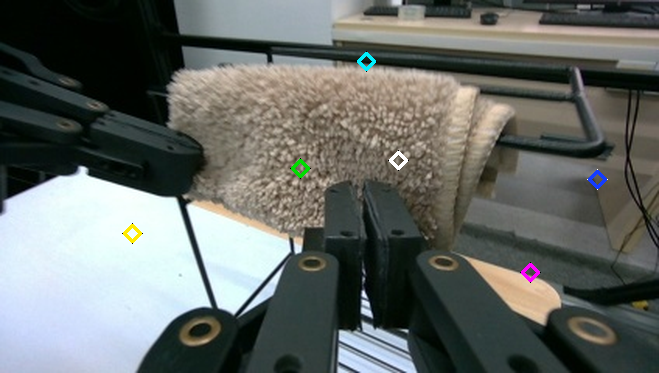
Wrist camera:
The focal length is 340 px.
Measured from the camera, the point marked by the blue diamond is 162 cm away.
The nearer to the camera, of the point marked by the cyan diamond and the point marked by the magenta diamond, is the point marked by the cyan diamond.
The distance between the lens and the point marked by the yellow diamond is 48 cm.
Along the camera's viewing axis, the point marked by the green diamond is 15 cm out.
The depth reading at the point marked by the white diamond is 14 cm.
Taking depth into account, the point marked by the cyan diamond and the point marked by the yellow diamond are 80 cm apart.
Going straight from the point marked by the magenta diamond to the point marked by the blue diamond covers 79 cm.
